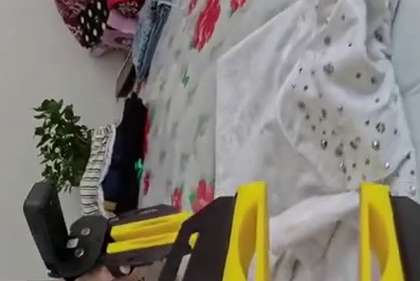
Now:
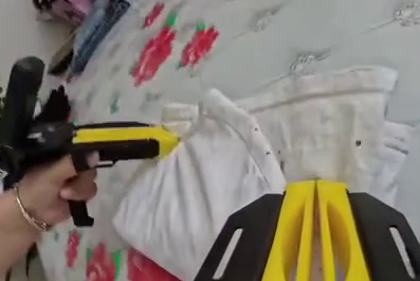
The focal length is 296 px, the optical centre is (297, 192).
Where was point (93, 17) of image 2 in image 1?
[142, 30]
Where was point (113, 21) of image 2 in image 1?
[161, 25]
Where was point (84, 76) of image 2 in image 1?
[151, 78]
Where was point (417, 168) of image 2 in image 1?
out of view
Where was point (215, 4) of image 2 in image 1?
out of view
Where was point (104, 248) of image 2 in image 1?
[204, 185]
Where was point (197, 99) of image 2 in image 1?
[254, 24]
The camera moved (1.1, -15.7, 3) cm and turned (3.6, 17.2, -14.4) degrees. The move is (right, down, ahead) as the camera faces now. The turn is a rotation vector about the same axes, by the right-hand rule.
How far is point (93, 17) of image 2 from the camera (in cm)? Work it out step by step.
Match in image 1: (142, 30)
Lens distortion: too large to triangulate
Estimated depth ≈ 93.8 cm
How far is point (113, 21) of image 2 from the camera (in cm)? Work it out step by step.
Match in image 1: (161, 25)
Lens distortion: too large to triangulate
Estimated depth ≈ 92.5 cm
